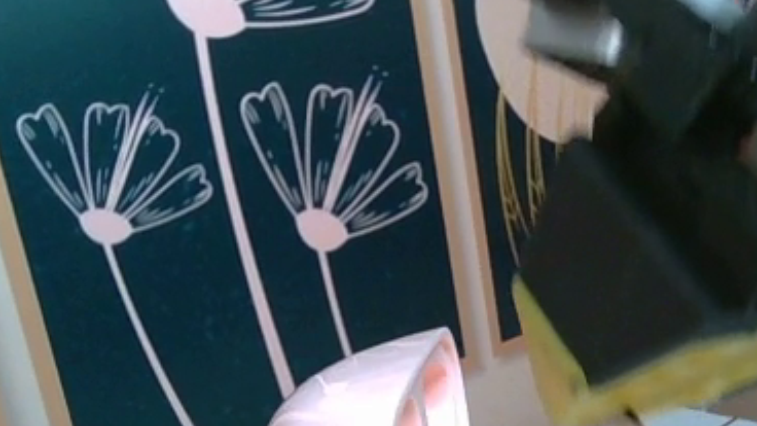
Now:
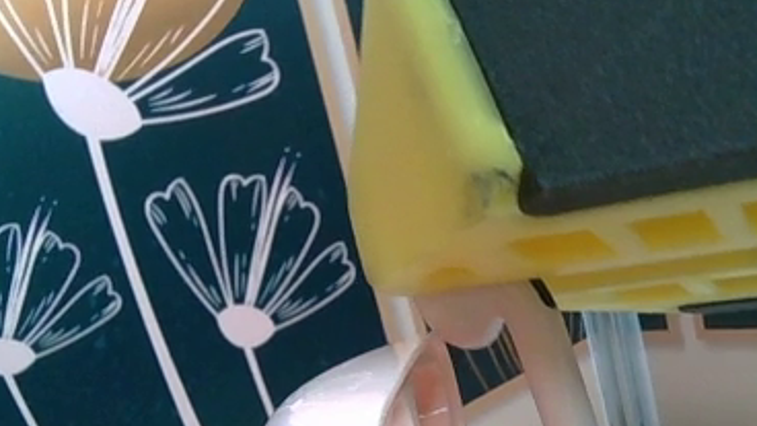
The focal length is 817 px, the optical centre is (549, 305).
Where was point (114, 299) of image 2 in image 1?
[205, 187]
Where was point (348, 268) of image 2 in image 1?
[421, 188]
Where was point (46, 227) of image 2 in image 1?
[151, 112]
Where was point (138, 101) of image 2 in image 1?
[244, 4]
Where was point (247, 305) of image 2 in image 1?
[325, 211]
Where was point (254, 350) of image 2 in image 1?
[326, 254]
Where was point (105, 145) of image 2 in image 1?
[211, 42]
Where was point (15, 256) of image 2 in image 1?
[122, 135]
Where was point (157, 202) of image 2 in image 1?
[252, 102]
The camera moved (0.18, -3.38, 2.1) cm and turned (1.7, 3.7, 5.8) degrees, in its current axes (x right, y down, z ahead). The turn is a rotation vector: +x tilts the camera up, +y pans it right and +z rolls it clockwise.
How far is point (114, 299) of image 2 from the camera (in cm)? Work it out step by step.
In image 1: (205, 187)
Lens distortion: small
Without the rotation = (205, 187) rotated by (-1.7, -3.7, -5.8) degrees = (133, 247)
Shift in y = 247 - 299 = -52 px
Pixels from centre = 247 - 305 = -58 px
Depth = (focal length * move down - pixels from centre * move ahead) / shift = (817 * (-3.38) - (-58) * 2.1) / (-52) = (-2761.46 - (-121.8)) / (-52) = -2639.66 / (-52) = 50.8 cm
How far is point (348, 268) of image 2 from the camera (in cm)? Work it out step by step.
In image 1: (421, 188)
Lens distortion: small
Without the rotation = (421, 188) rotated by (-1.7, -3.7, -5.8) degrees = (357, 228)
Shift in y = 228 - 268 = -40 px
Pixels from centre = 228 - 305 = -77 px
Depth = (focal length * move down - pixels from centre * move ahead) / shift = (817 * (-3.38) - (-77) * 2.1) / (-40) = (-2761.46 - (-161.7)) / (-40) = -2599.76 / (-40) = 65.0 cm
